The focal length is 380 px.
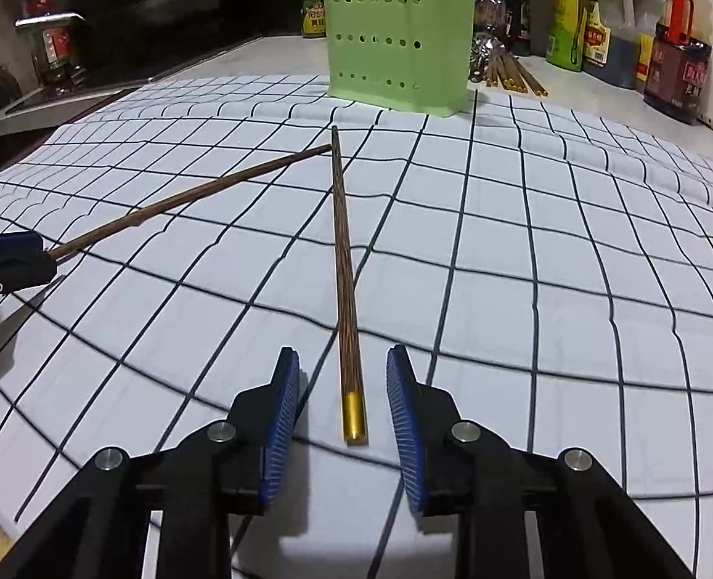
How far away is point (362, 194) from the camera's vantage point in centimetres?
21.3

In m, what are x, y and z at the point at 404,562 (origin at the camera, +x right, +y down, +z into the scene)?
(0.014, 0.077, 0.086)

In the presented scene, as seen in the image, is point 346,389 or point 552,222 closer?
point 346,389

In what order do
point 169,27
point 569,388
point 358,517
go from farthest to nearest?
point 169,27, point 569,388, point 358,517

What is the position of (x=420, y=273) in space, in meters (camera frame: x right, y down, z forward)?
(0.028, -0.007, 0.166)

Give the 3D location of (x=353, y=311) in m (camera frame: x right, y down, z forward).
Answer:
(-0.001, 0.009, 0.150)

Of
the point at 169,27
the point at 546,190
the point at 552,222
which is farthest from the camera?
the point at 169,27

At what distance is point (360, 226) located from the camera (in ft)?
0.626

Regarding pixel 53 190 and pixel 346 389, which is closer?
pixel 346 389

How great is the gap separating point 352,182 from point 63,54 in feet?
4.532

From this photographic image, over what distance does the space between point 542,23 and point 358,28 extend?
1.829 ft

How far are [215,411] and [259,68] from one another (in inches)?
21.39

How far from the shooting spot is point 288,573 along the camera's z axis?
8.3cm

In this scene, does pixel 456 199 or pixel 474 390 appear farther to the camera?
pixel 456 199

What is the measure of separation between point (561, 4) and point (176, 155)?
2.345 ft

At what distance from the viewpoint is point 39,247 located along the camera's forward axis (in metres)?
0.161

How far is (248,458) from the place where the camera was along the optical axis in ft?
0.238

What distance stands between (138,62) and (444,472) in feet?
2.979

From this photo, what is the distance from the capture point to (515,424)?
4.57 inches

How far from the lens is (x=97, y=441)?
10.7 cm

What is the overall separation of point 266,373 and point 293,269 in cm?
5.5

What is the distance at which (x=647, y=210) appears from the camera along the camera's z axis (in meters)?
0.207

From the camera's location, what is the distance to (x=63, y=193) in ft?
0.767
